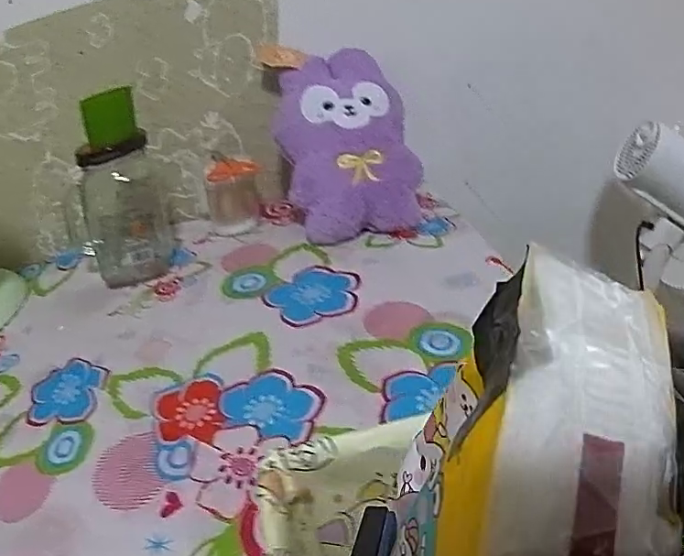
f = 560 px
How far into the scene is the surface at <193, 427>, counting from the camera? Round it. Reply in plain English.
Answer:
The depth of the surface at <193, 427> is 14 in.
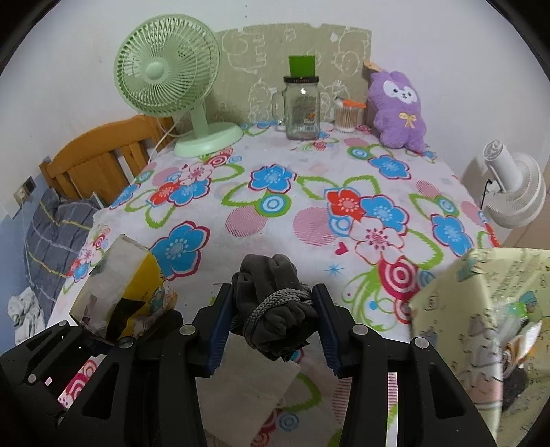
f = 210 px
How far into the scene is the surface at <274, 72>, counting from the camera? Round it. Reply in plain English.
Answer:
The depth of the surface at <274, 72> is 16 in.
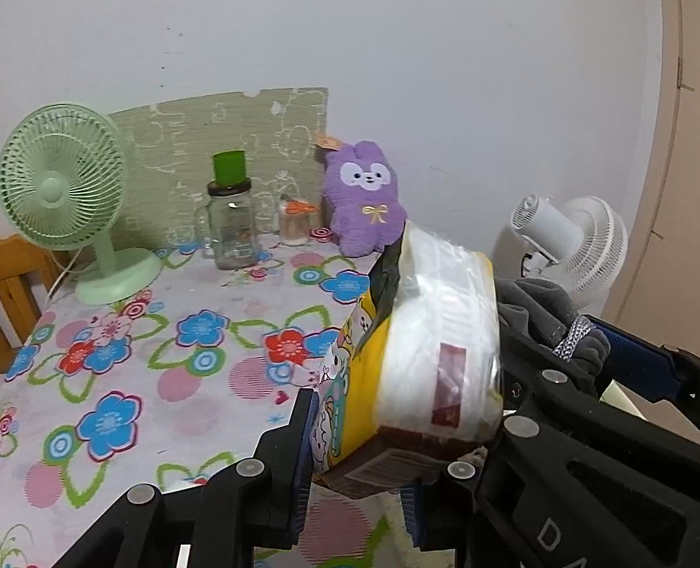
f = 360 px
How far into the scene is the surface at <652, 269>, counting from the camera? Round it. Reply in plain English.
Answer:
The depth of the surface at <652, 269> is 35 in.
